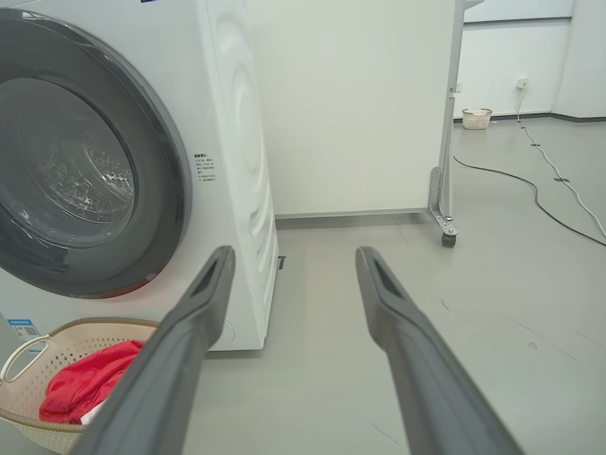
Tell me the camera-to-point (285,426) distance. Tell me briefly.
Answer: Point (285,426) sits about 57.1 cm away.
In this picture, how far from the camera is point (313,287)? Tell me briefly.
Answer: The depth is 98.8 cm.
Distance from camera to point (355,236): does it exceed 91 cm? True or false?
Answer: True.
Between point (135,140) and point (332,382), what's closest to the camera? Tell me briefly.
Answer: Point (135,140) is closer to the camera.
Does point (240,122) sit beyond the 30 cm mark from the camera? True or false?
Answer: True.
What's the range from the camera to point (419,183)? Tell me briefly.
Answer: It's about 124.4 cm away.
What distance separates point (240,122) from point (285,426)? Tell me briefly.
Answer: approx 62.2 cm
